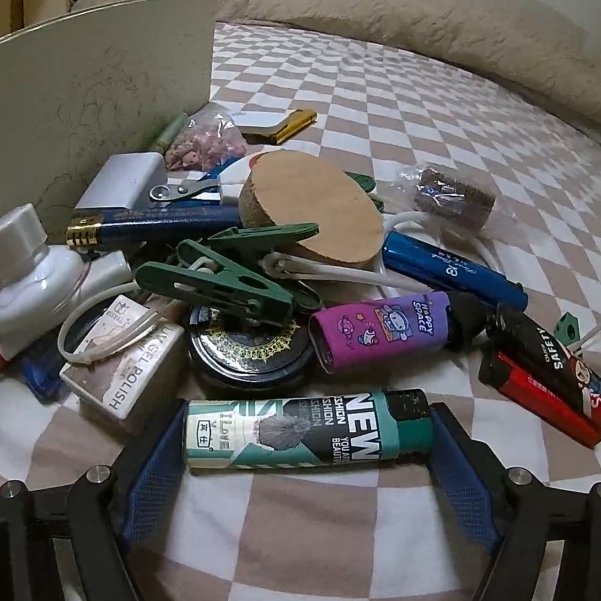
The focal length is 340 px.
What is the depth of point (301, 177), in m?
0.14
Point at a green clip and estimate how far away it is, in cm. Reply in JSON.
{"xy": [238, 291], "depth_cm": 10.4}
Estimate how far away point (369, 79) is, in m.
0.40
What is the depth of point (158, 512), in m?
0.07
